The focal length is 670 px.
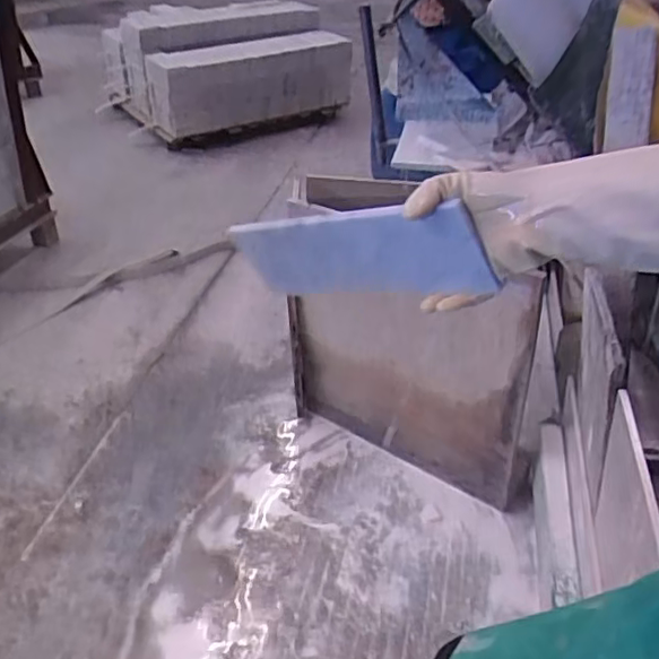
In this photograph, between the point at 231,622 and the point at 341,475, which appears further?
the point at 341,475

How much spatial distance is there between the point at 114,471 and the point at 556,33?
1.275 metres

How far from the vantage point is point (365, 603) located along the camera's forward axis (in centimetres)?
126.5

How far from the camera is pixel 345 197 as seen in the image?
1931 millimetres

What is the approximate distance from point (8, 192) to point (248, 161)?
1015 mm

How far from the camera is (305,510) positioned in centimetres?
144.7

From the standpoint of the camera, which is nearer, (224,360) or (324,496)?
(324,496)

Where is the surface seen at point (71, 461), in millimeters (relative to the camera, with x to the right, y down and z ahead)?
(-591, 303, 1546)

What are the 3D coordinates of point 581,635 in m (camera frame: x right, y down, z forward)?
(0.212, 0.257, 0.565)

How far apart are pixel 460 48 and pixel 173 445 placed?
4.668ft

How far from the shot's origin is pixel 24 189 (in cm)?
215.5

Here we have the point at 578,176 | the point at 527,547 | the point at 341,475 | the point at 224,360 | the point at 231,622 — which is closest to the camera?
the point at 578,176

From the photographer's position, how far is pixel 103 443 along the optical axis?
1.604 metres

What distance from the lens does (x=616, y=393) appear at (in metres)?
0.917

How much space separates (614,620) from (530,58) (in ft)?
3.074

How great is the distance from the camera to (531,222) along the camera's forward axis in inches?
20.38

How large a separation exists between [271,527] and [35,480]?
55.3cm

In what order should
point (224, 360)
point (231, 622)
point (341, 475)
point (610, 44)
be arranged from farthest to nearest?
point (224, 360), point (341, 475), point (231, 622), point (610, 44)

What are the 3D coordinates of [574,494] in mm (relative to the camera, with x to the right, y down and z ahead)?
(441, 297, 1210)

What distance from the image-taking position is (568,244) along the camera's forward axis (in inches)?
20.17

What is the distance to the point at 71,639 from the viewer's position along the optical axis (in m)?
1.212

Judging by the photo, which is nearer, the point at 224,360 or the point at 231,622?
the point at 231,622

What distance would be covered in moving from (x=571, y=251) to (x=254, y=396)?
131.0 cm
